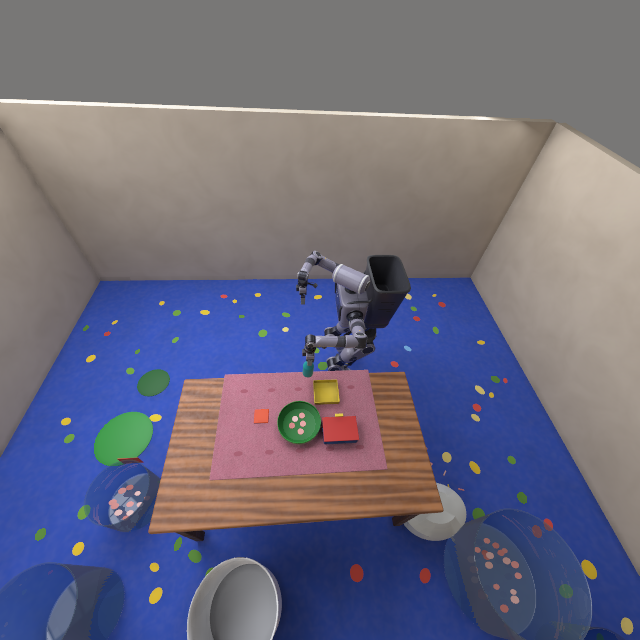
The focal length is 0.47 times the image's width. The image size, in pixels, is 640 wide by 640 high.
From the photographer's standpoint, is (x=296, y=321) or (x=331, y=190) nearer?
(x=331, y=190)

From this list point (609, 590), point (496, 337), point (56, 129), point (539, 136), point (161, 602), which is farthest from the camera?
point (496, 337)

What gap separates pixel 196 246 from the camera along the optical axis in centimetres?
342.1

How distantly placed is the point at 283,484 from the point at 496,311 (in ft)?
10.11

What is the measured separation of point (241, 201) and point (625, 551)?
163.96 inches

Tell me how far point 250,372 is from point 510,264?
294.0 centimetres

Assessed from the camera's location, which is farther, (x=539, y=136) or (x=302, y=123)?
(x=539, y=136)

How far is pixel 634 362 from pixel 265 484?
256.1cm

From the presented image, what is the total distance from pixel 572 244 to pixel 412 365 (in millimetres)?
1688

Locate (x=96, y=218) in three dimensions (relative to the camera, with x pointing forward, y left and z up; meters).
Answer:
(3.091, 2.223, 1.010)

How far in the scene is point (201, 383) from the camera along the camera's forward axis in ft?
6.69

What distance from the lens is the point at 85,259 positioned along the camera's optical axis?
343.3 cm

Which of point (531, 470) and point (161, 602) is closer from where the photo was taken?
point (161, 602)

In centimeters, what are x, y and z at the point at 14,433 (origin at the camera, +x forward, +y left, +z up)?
(252.0, 247.8, -92.0)

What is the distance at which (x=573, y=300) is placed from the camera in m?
2.58

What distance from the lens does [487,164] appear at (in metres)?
2.95

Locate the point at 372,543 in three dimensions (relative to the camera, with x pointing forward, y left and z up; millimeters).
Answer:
(2168, -366, -1559)

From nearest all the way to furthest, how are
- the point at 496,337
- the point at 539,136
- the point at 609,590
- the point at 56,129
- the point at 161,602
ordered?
the point at 161,602
the point at 609,590
the point at 56,129
the point at 539,136
the point at 496,337

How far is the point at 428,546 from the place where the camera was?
217.3 centimetres

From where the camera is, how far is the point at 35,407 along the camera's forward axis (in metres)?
2.67

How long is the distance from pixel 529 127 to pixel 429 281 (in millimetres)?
1790

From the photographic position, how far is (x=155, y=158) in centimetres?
270.7

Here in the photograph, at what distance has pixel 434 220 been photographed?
11.088 feet
